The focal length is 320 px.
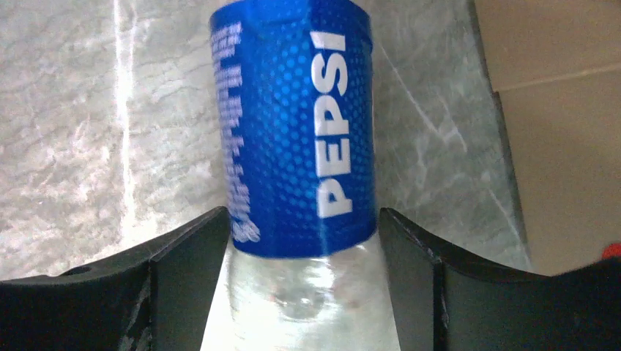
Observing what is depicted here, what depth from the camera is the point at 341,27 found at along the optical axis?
4.13 inches

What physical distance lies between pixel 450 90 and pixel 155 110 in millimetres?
140

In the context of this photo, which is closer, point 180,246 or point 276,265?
point 180,246

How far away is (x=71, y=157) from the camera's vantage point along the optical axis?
145 millimetres

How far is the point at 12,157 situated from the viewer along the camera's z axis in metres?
0.143

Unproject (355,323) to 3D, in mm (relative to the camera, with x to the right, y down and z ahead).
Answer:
(21, 79, 167)

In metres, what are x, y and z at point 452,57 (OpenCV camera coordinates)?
(0.066, -0.056, 0.152)

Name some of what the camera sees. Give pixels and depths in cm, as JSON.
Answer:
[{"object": "blue Pepsi label", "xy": [293, 124], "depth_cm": 10.5}]

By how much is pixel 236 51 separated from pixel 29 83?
106 millimetres

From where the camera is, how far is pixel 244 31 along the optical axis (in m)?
0.103

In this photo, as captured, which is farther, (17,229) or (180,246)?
(17,229)

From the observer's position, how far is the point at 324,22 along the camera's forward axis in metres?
0.101

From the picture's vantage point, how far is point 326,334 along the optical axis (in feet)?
0.546

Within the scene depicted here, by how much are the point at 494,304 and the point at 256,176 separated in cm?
7.9

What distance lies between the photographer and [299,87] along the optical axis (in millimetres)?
103

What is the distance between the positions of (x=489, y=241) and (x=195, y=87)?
0.166 meters

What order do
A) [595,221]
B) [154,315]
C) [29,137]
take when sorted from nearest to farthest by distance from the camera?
[154,315] < [595,221] < [29,137]

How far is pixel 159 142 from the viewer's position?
0.147 m
